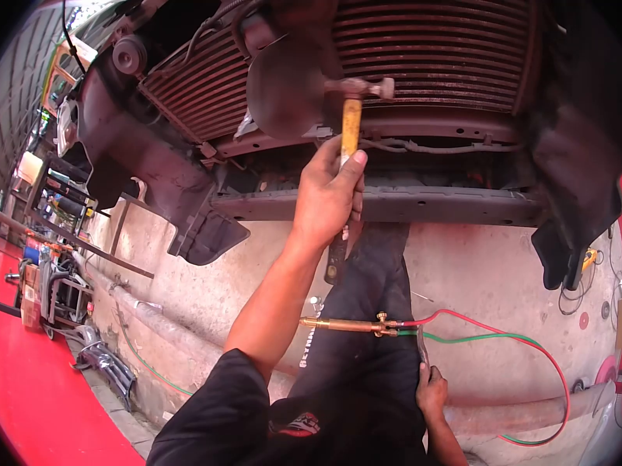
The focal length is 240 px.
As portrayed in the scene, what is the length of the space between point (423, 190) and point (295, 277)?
0.27 meters

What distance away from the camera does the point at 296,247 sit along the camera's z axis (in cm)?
27.2

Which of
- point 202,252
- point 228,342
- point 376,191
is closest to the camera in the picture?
point 228,342

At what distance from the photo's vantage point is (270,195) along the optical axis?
0.50 metres

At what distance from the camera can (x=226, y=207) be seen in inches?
22.23

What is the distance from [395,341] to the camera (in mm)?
528

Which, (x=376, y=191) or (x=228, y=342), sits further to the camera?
(x=376, y=191)

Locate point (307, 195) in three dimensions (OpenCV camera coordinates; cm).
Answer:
(-0.4, -4.1, 26.0)

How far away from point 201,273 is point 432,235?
4.106 ft

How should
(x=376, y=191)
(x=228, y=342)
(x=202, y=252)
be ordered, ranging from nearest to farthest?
(x=228, y=342)
(x=376, y=191)
(x=202, y=252)

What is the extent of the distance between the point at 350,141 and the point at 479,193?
0.864ft

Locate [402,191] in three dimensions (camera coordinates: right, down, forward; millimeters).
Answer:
(160, -73, 392)

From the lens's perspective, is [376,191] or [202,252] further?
[202,252]

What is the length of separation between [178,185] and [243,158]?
22.0 centimetres

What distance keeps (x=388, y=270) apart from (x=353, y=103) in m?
0.54

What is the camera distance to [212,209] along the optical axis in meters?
0.56

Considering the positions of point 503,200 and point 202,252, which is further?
point 202,252

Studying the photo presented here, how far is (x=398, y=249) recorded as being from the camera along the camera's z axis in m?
0.74

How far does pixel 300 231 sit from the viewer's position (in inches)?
10.48

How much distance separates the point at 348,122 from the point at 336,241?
0.16 meters

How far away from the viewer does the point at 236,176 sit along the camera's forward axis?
2.244ft

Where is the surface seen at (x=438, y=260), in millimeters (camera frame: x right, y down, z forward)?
(506, 105, 847)

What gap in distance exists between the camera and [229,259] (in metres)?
1.25
